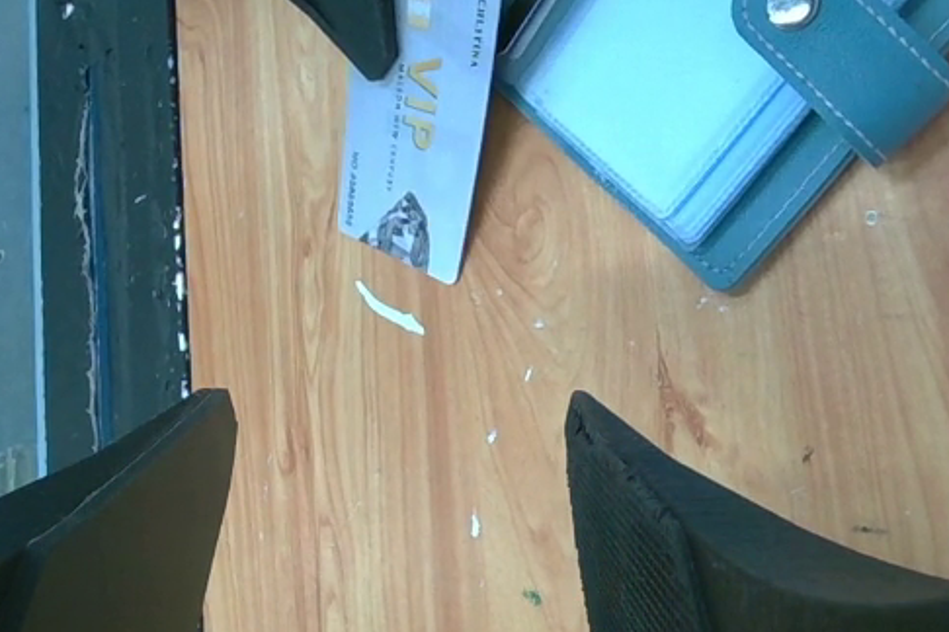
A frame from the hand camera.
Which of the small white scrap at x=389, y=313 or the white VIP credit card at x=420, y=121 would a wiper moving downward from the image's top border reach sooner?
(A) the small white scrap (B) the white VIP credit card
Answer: (B) the white VIP credit card
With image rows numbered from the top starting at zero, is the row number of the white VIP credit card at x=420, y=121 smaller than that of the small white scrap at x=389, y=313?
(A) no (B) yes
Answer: (B) yes
